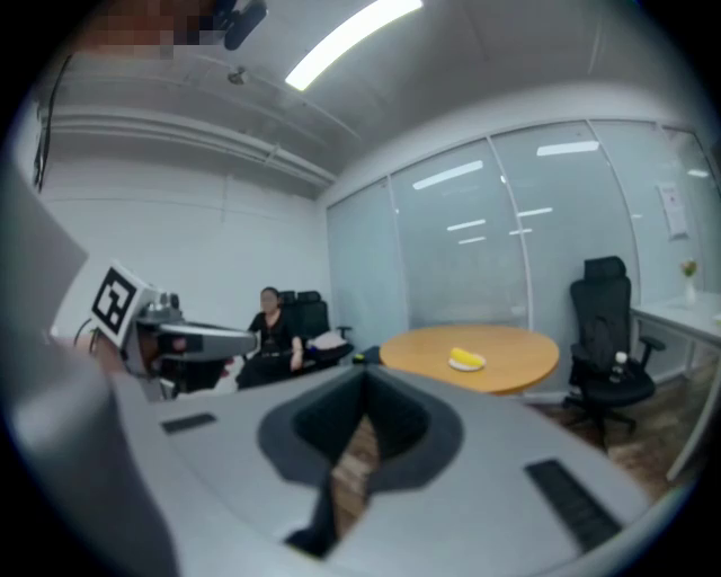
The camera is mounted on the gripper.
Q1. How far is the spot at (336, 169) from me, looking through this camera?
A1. 2.28 meters.

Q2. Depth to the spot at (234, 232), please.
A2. 1.65 meters.

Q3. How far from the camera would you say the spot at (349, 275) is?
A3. 2.17 meters.

